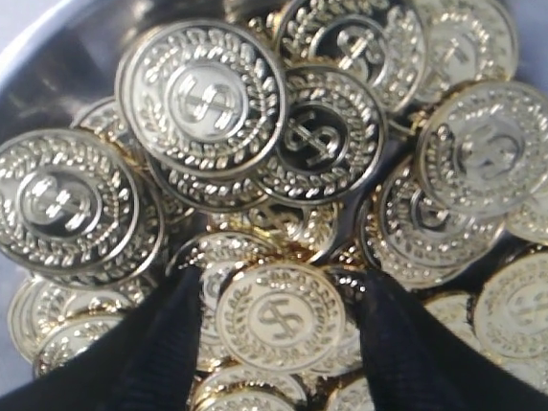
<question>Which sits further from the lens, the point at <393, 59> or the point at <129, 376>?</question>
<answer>point at <393, 59></answer>
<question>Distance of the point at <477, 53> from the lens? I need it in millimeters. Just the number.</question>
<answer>102</answer>
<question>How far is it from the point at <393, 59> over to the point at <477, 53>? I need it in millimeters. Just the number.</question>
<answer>19</answer>
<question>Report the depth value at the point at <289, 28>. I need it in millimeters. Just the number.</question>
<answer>98</answer>
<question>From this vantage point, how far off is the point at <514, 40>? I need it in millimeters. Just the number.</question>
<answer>100</answer>
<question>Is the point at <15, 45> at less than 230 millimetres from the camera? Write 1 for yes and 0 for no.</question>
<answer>1</answer>
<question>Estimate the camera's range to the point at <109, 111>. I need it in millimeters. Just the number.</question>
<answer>103</answer>
